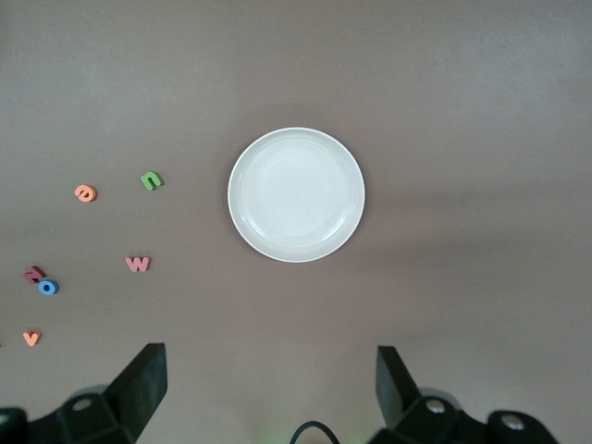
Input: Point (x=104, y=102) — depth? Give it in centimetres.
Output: About 50.3 cm.
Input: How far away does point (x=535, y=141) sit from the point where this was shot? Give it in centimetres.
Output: About 52.5 cm.
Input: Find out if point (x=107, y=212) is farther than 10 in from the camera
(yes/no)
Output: Yes.
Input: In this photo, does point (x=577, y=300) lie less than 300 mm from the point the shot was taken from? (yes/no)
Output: No.
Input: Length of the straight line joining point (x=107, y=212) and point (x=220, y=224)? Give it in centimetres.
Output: About 17.3 cm.
